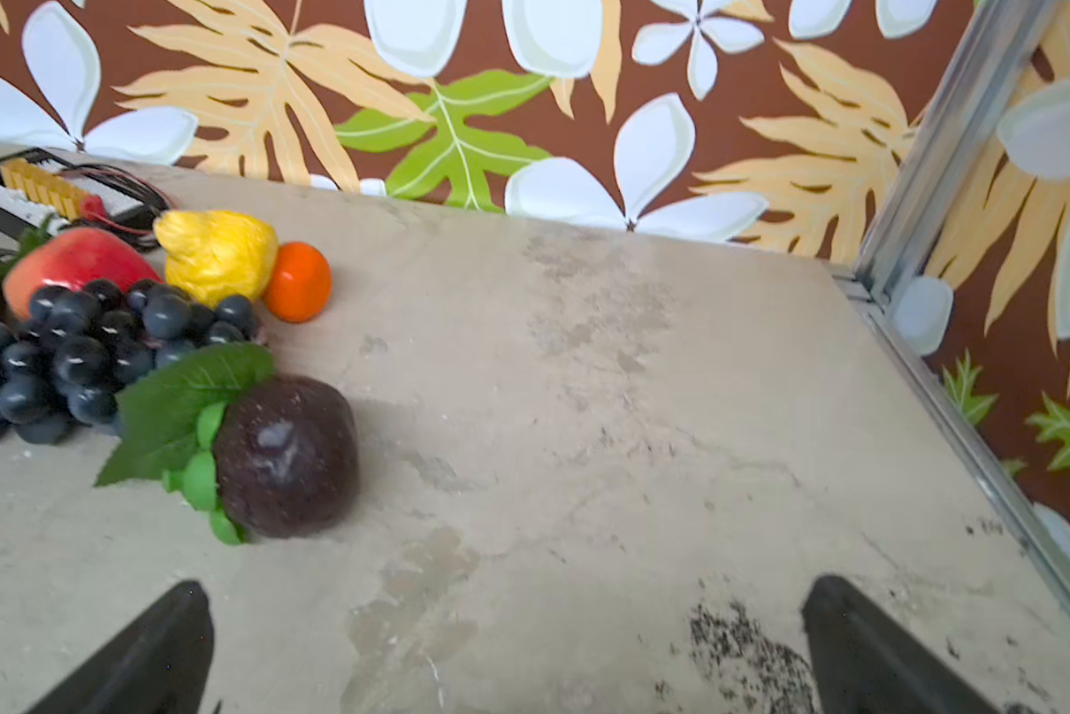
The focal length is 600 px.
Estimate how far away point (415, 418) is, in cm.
31.0
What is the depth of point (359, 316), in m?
0.372
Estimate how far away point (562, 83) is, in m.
0.485
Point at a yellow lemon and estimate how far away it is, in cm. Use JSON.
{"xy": [219, 245], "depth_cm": 29.8}
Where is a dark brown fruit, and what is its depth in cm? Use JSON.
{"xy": [285, 448], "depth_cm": 22.1}
